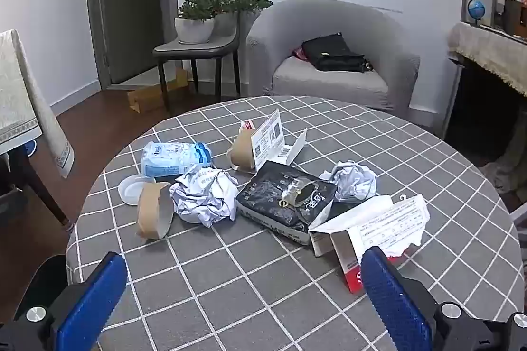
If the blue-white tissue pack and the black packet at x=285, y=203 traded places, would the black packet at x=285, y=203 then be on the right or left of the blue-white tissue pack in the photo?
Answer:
left
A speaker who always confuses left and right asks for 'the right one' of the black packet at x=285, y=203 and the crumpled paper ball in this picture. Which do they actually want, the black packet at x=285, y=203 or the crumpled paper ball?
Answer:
the crumpled paper ball
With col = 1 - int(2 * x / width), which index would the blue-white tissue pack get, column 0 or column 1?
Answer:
column 1
